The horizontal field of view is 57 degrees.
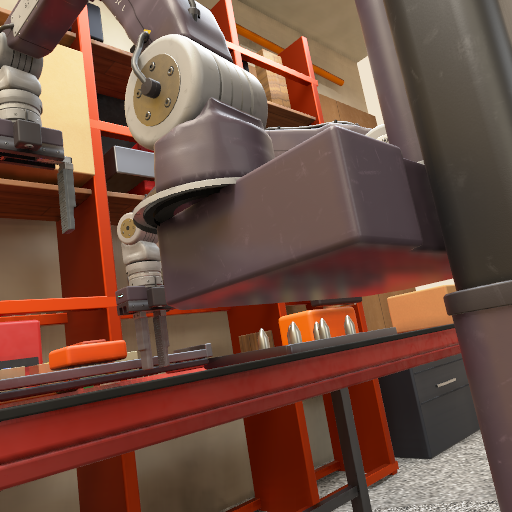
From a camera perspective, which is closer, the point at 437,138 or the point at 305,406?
the point at 437,138

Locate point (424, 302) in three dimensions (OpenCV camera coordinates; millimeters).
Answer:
(555, 153, 1545)

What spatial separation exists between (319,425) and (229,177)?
3458 millimetres

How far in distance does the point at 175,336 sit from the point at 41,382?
2112 mm

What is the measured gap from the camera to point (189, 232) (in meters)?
0.41

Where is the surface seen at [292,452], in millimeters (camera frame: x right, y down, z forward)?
(194, 1043, 2492)

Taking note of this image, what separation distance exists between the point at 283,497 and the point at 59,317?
4.963 feet

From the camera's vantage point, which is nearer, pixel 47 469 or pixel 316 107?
pixel 47 469

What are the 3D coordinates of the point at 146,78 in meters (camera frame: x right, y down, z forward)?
(-0.096, -0.155, 0.410)

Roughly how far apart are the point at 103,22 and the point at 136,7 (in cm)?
308.1

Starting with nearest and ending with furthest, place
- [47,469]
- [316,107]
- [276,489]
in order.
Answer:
[47,469] < [276,489] < [316,107]

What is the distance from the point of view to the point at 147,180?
7.483 feet

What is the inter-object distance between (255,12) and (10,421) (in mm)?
4555

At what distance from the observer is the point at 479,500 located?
7.510ft

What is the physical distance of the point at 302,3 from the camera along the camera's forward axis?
438.4 centimetres

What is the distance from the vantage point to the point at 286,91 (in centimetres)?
347.7

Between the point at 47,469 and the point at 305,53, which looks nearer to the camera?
the point at 47,469

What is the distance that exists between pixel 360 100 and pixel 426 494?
13.629 ft

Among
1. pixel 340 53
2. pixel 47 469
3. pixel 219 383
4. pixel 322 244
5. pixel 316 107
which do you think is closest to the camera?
pixel 322 244

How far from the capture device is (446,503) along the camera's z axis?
2321mm

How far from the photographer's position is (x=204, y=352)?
1028 mm

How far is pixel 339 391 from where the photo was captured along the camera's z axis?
2062 mm

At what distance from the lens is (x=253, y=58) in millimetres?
3013
